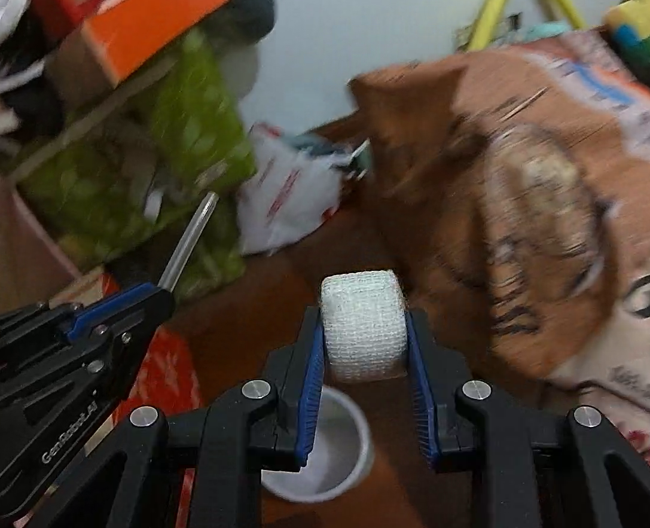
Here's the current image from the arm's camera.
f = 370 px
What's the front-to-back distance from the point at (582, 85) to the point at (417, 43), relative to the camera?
~66.3 cm
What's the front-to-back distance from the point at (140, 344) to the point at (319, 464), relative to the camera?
~47.4 cm
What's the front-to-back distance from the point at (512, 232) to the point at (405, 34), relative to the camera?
~67.4 cm
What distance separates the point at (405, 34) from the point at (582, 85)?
~80.1 cm
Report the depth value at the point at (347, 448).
~62.4 cm
